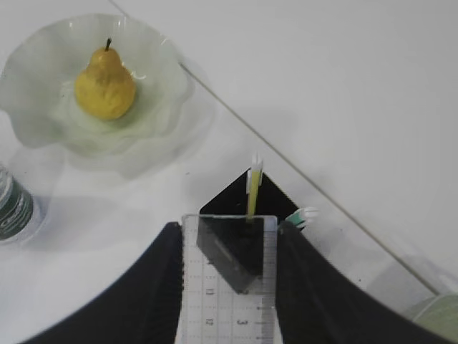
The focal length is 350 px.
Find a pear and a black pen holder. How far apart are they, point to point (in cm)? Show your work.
Pear: pixel (104, 82), depth ≈ 41.7 cm
Black pen holder: pixel (230, 200), depth ≈ 34.4 cm
Gap in the image plane ≈ 19.8 cm
Depth gap = 41.7 - 34.4 = 7.3 cm
Distance = √(gap in the image plane² + depth gap²) = √(19.8² + 7.3²) = 21.1 cm
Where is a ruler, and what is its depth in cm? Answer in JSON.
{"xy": [227, 294], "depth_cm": 12.2}
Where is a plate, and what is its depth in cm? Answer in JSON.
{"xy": [43, 122], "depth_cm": 44.1}
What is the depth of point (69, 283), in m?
0.37
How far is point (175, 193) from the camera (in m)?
0.43
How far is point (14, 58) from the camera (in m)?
0.43
